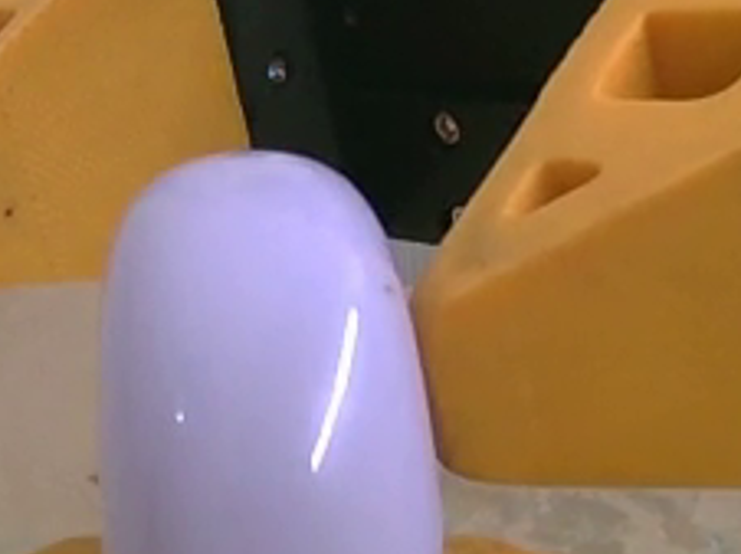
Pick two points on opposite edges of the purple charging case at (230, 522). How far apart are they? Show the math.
True size ≈ 1.9 cm
Edge pixels: (106, 522), (440, 522)
Size in pixels = 440 - 106 = 334 px
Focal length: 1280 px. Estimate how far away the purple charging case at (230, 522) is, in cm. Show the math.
Distance from the camera = focal length × true size / size in pixels = 1280 × 1.9 / 334 = 7.3 cm
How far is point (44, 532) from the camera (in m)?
0.532
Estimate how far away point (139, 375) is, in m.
0.072
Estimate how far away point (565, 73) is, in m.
0.096
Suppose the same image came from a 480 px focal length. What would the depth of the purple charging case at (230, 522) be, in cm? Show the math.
Distance from the camera = focal length × true size / size in pixels = 480 × 1.9 / 334 = 2.7 cm
